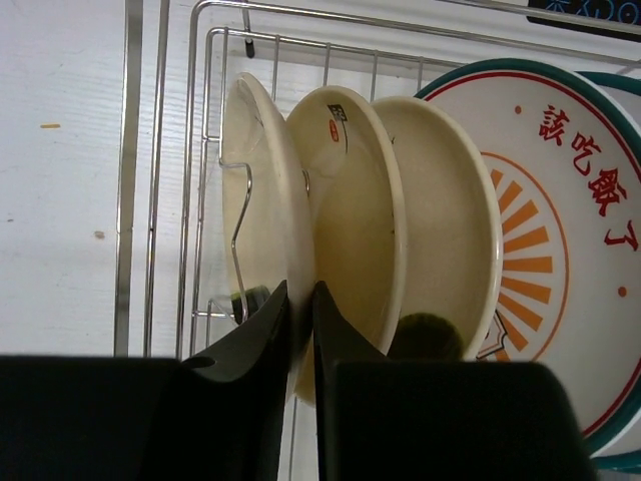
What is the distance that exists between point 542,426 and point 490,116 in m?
0.17

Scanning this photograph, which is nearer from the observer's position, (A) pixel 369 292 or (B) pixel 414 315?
(A) pixel 369 292

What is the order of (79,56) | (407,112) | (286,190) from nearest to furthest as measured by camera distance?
(286,190) < (407,112) < (79,56)

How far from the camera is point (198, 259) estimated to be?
26.9 centimetres

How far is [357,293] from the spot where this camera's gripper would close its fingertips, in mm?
25

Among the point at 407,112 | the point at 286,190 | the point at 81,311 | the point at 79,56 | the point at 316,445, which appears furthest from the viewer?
the point at 81,311

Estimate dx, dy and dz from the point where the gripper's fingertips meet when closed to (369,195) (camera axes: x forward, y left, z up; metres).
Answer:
(0.008, -0.026, 0.037)

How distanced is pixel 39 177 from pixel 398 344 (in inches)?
9.67

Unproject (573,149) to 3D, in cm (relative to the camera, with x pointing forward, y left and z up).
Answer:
(13.8, -9.0, 3.4)

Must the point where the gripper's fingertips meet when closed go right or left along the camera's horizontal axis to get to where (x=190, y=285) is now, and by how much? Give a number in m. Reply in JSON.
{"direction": "left", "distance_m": 0.084}

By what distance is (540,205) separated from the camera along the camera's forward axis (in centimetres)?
15.4

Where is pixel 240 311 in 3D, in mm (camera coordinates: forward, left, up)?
(198, 40, -33)

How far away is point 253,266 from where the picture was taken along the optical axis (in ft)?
0.60

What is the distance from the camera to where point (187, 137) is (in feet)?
0.78

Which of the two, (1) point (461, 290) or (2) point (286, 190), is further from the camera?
(1) point (461, 290)

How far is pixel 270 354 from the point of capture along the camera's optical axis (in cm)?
8.1

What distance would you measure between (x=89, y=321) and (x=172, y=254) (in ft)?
0.24

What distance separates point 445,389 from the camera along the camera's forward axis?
0.03 metres

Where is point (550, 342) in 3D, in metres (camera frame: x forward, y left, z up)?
(0.149, -0.088, -0.037)

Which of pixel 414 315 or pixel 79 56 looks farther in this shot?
pixel 79 56

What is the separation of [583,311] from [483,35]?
203mm

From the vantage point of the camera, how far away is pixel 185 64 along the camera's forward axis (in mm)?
251

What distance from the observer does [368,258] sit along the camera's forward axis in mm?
159

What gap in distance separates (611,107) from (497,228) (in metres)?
0.05

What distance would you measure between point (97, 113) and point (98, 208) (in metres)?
0.06

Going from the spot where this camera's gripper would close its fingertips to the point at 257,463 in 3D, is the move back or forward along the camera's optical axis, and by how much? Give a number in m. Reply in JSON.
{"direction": "back", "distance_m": 0.078}

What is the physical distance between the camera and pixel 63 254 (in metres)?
0.26
